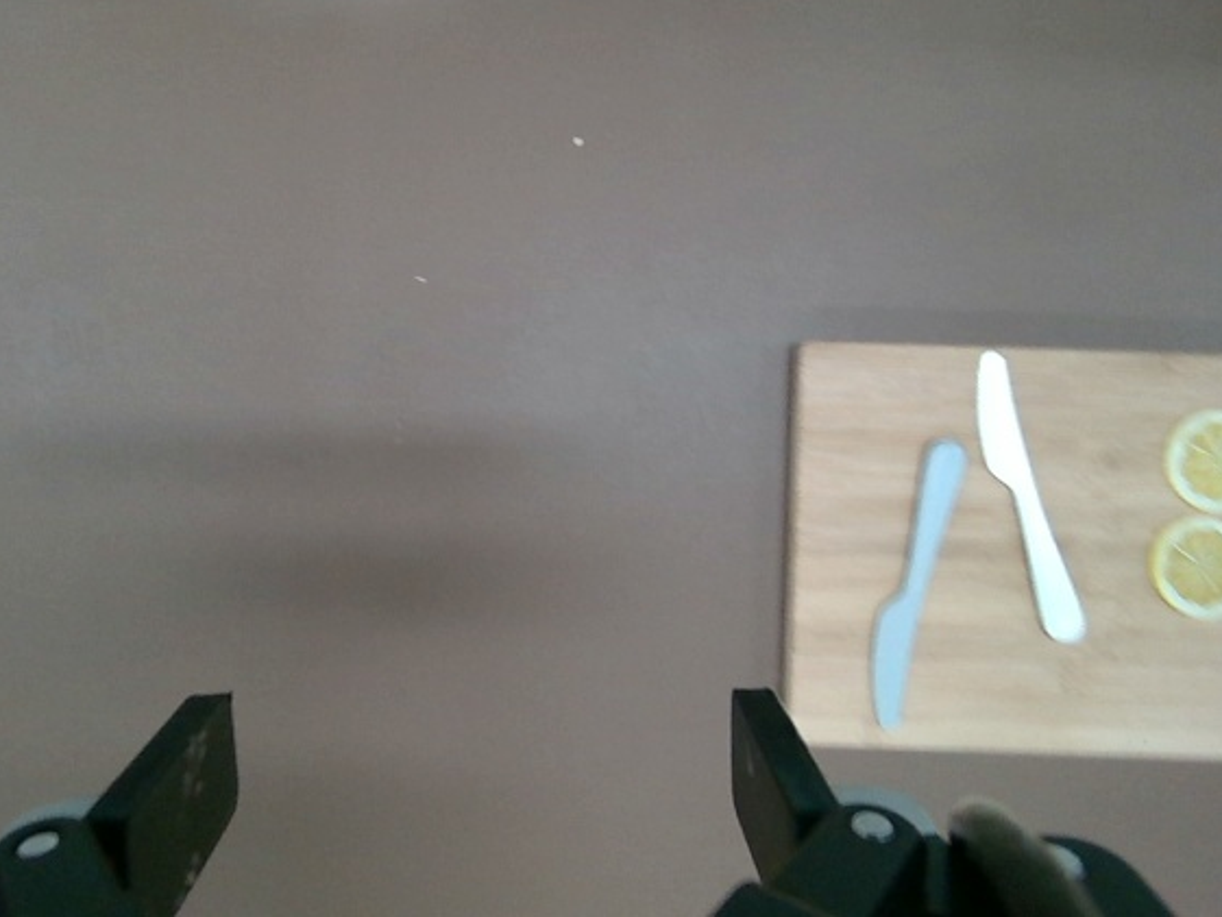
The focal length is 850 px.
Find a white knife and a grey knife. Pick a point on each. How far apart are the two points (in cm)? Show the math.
White knife: at (1000, 432), depth ≈ 49.4 cm
Grey knife: at (942, 465), depth ≈ 49.2 cm
Offset in the image plane ≈ 4.1 cm
Depth offset = 49.4 − 49.2 = 0.2 cm
Total distance = √(offset in the image plane² + depth offset²) = √(4.1² + 0.2²) = 4.1 cm
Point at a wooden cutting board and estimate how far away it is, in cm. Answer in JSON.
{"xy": [1140, 687], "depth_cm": 49.3}
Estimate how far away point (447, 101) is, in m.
0.510
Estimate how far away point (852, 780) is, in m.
0.502
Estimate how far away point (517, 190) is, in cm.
50.9
